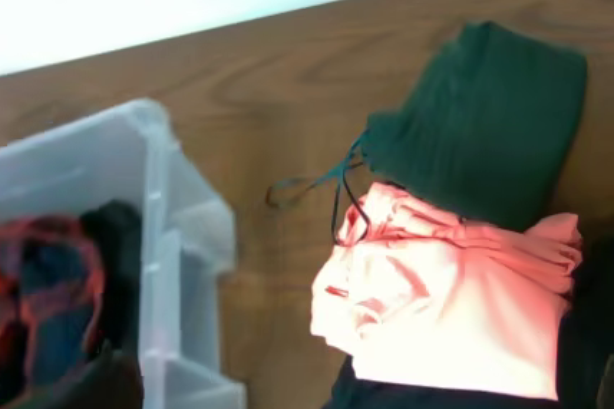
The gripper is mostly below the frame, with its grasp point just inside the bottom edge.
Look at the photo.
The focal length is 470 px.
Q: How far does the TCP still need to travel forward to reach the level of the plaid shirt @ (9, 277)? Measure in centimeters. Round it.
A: 22 centimeters.
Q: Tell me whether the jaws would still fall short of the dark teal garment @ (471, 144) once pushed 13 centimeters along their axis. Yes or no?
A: Yes.
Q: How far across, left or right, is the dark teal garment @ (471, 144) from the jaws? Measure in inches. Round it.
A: Right 3 inches.
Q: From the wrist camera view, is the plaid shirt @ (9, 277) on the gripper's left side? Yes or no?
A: Yes.
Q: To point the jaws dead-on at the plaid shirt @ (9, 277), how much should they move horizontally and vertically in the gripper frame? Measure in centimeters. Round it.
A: Left 27 centimeters and down 11 centimeters.
